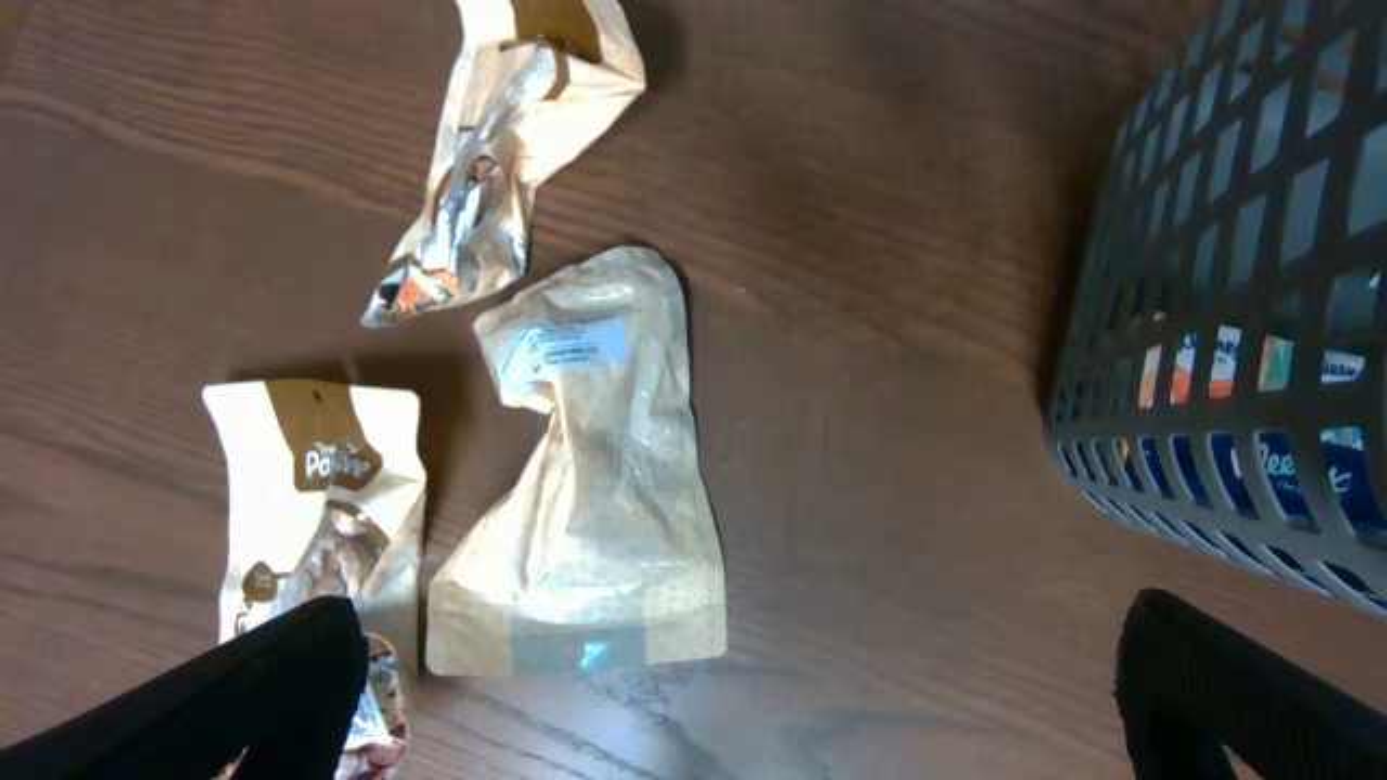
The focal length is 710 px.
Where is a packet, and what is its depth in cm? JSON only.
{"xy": [575, 586], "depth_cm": 36.0}
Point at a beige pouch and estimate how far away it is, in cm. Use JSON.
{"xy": [326, 469], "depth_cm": 39.1}
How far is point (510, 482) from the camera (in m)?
0.397
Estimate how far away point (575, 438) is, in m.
0.342
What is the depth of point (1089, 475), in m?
0.313
